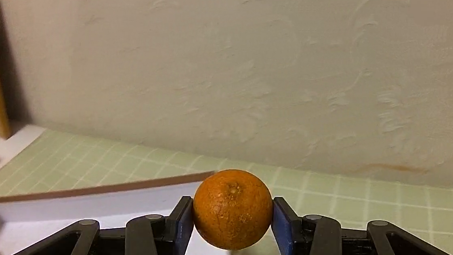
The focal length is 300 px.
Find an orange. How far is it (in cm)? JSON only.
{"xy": [232, 203], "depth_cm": 12.3}
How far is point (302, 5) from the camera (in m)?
0.298
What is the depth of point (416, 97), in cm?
29.4
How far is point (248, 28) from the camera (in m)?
0.336
